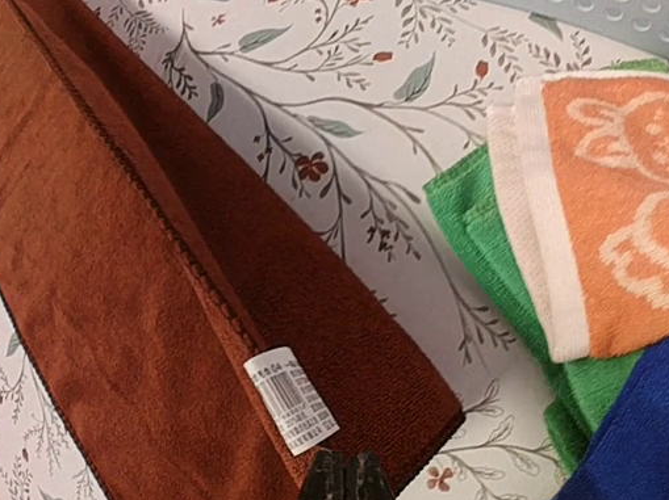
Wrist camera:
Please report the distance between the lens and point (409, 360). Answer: 16.4 centimetres
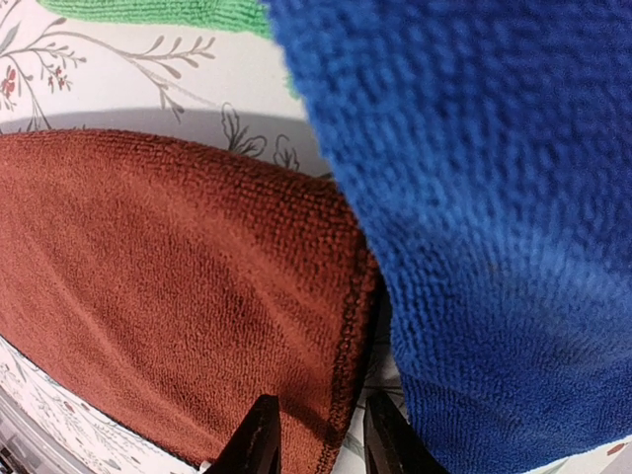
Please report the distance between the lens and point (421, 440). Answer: 6.9 centimetres
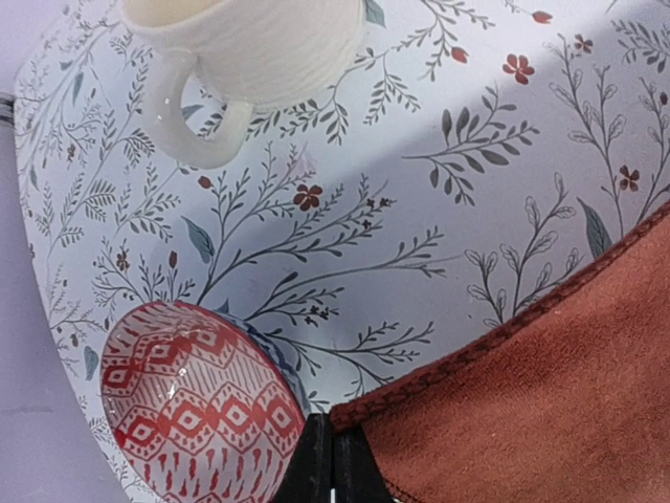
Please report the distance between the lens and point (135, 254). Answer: 20.9 centimetres
